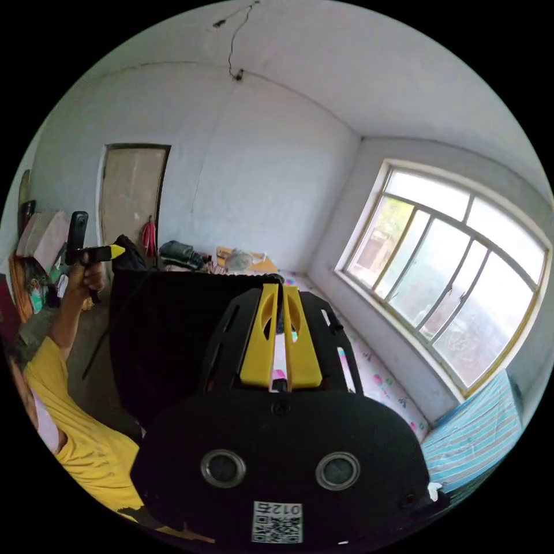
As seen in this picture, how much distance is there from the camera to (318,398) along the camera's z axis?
0.047 metres
